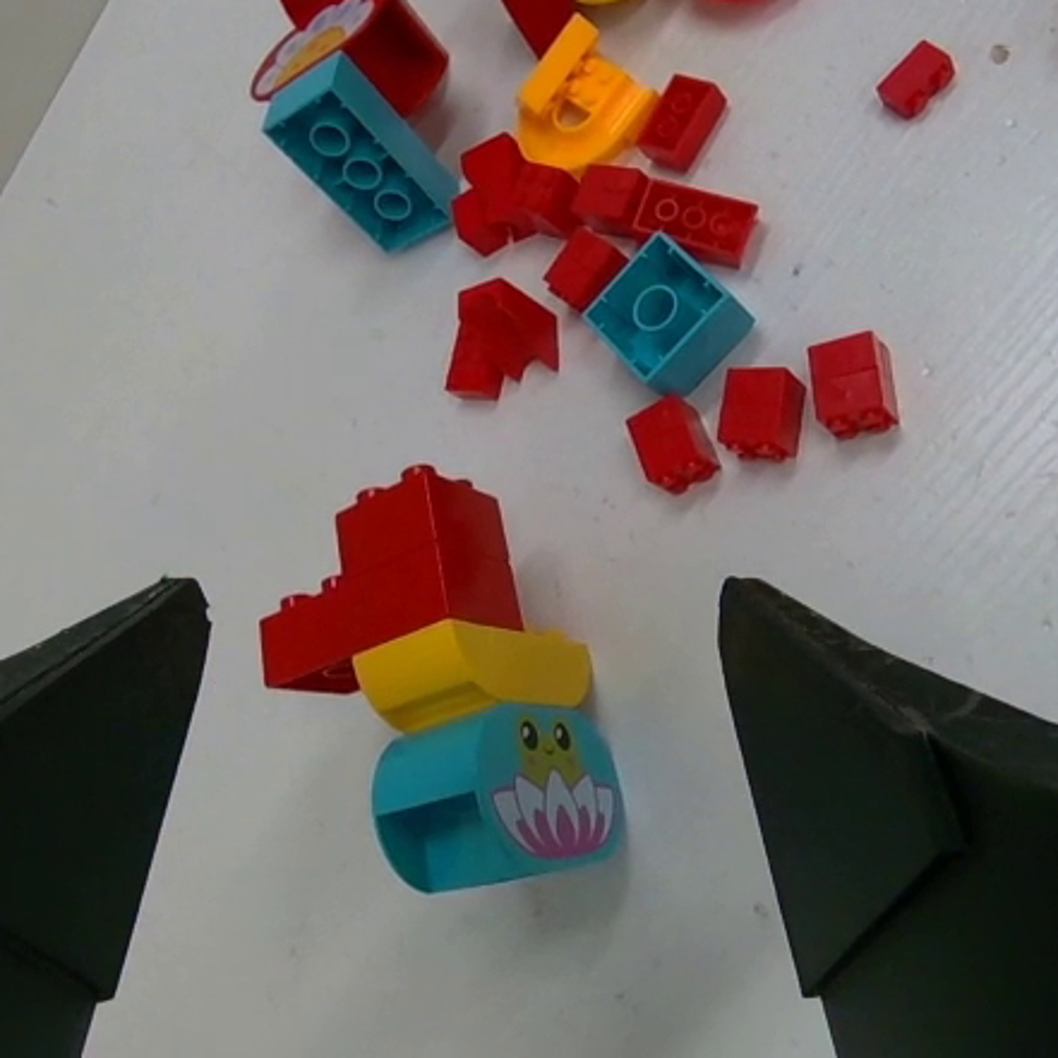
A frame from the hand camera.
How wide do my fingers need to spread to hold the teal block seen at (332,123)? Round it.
Approx. 4 cm.
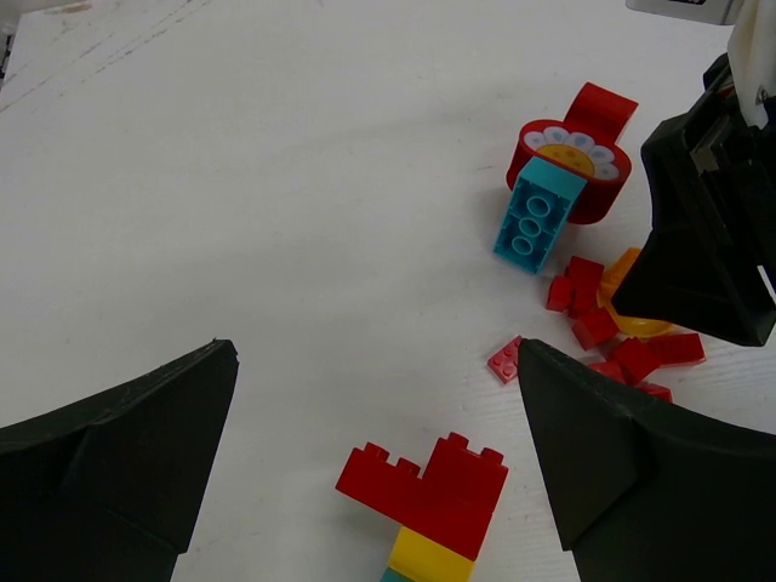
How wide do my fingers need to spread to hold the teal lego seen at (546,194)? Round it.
Approx. 3 cm.
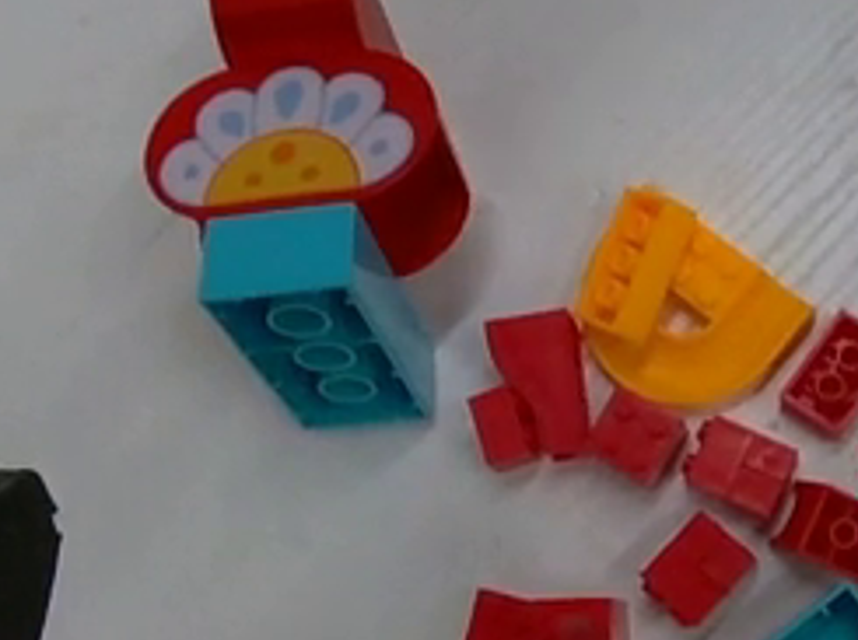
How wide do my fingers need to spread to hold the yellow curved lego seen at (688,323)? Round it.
Approx. 5 cm.
